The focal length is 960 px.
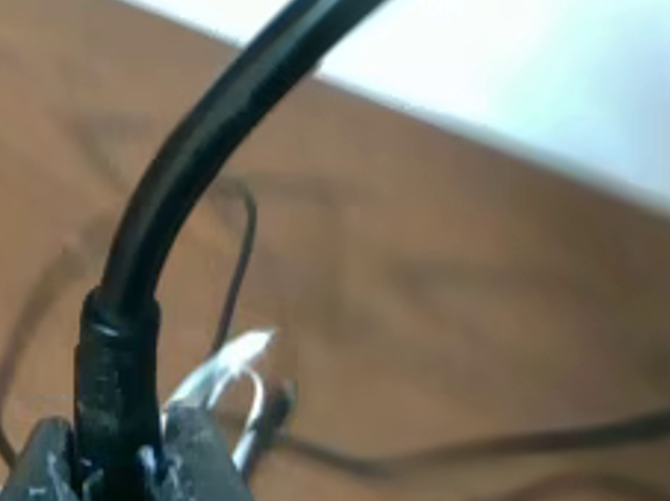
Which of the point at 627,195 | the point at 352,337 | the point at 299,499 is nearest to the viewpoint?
the point at 299,499

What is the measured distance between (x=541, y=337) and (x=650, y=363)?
5.5 centimetres

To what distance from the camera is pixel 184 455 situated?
8.5 cm

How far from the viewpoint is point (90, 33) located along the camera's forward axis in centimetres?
58.1

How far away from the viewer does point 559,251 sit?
1.878ft

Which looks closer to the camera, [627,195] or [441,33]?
[441,33]

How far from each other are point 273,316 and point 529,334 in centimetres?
13.5

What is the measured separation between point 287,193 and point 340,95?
75mm

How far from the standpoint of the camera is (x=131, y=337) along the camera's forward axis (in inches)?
3.75

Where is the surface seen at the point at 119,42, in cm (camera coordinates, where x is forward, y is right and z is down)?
(58.2, -13.4, -13.0)

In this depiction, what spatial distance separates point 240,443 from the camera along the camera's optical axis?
497mm

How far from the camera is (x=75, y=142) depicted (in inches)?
21.57

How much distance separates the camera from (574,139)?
1.894 ft

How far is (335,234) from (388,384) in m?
0.088

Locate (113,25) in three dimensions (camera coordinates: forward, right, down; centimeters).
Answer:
(58.7, -13.9, -14.3)

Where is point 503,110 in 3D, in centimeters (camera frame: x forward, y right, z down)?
(57.5, 9.1, -8.1)

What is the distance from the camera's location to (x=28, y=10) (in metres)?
0.580

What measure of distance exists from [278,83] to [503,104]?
491 mm

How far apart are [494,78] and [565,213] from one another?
0.089 m

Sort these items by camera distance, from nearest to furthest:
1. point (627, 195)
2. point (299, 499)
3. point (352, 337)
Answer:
point (299, 499) < point (352, 337) < point (627, 195)

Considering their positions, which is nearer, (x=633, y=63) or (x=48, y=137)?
(x=633, y=63)

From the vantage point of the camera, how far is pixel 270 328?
52.4cm
